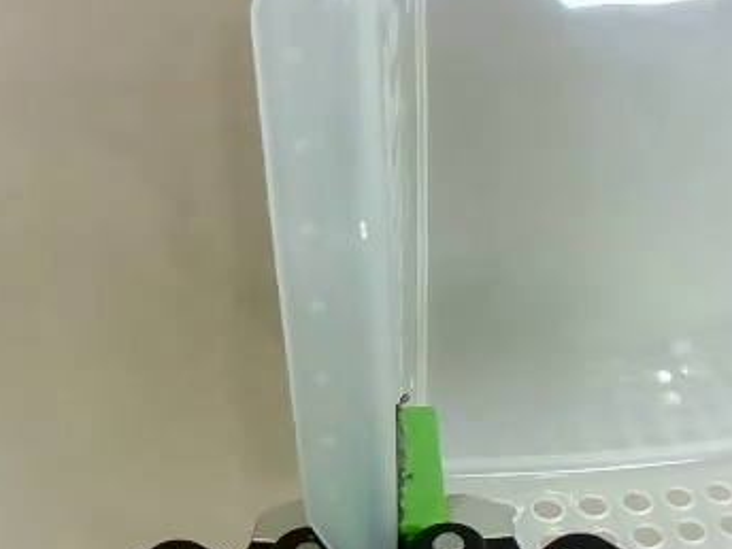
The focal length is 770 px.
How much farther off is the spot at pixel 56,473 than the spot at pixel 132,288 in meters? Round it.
About 0.03 m

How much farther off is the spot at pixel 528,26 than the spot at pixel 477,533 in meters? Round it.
About 0.04 m

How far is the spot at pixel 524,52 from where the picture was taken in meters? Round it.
About 0.15 m

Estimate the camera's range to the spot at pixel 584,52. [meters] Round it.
About 0.15 m

